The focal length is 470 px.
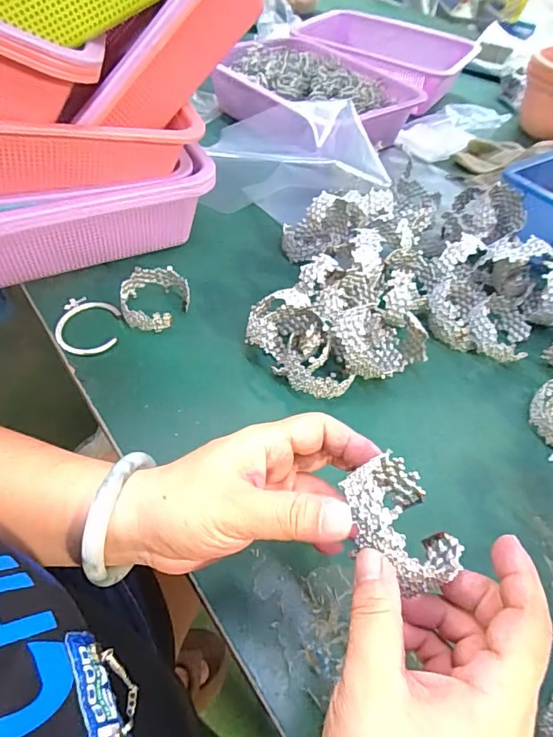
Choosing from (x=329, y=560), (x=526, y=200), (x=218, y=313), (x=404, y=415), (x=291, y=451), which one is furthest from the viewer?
(x=526, y=200)

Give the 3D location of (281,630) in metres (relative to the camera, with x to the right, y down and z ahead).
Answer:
(0.003, 0.157, 0.284)

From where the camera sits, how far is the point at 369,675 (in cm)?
17.8

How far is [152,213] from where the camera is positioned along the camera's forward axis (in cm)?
44.5

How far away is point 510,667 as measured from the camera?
0.172 m

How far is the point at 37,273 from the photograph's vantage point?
0.453 meters

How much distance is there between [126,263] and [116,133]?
0.141 meters

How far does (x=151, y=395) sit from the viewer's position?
0.391 meters

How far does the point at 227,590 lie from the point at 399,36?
1103 mm

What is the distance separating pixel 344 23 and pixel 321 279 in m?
0.781

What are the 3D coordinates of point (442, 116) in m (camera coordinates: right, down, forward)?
(0.264, -0.402, 0.751)

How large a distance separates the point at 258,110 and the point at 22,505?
2.005 ft

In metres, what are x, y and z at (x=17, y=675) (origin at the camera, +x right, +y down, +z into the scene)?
(-0.090, 0.107, 0.165)

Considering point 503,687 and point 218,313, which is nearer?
point 503,687

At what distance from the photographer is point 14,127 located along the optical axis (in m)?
0.344

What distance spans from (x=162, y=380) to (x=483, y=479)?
0.890 ft

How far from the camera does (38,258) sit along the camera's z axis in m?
0.433

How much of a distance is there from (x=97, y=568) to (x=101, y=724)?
0.211ft

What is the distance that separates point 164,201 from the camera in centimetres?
43.5

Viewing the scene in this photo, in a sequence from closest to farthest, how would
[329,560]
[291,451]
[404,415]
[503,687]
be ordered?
[503,687] < [291,451] < [329,560] < [404,415]

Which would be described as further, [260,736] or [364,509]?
[260,736]

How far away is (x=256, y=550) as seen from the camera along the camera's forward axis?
31.4 centimetres

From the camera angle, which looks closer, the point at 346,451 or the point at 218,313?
the point at 346,451
